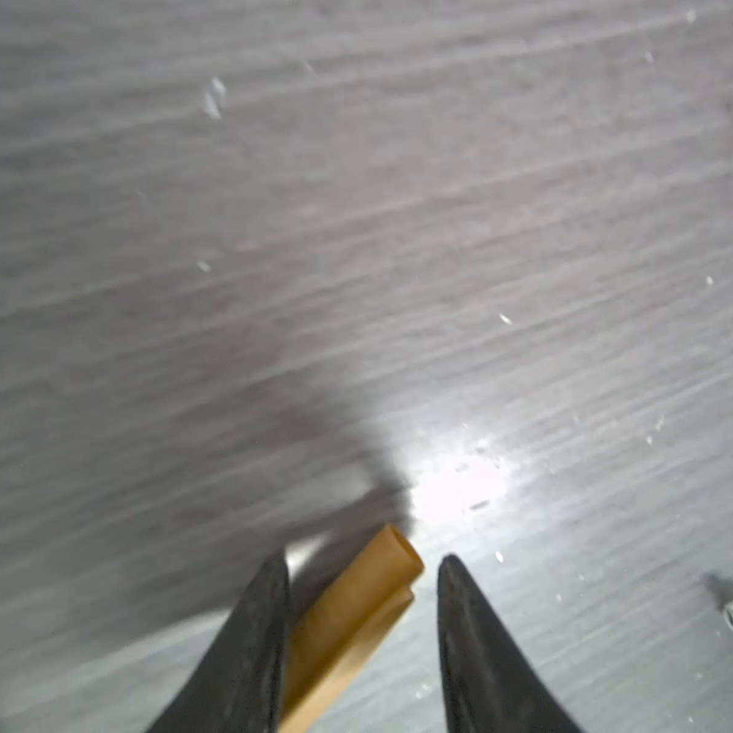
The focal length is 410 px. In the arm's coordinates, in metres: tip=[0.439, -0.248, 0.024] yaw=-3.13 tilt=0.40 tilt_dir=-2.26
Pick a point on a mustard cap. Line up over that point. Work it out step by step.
Mustard cap: at (361, 609)
Where the gripper would land: (353, 579)
Gap right in the picture ≈ 0.001 m
Gap up in the picture ≈ -0.005 m
Picture right, in the arm's axes = (cos(yaw), sin(yaw)) = (cos(-3.13), sin(-3.13)) = (-1.000, -0.012)
Picture up, in the arm's axes = (-sin(yaw), cos(yaw)) = (0.012, -1.000)
Move = gap right · picture right + gap up · picture up = 0.001 · (-1.000, -0.012) + (-0.005) · (0.012, -1.000) = (-0.001, 0.005) m
Goal = tip + move = (0.439, -0.248) + (-0.001, 0.005) = (0.438, -0.243) m
Distance to move = √((-0.001)² + 0.005²) = 0.005 m
Lined up before the move (within 0.02 m)? 0.005 < 0.02, so yes
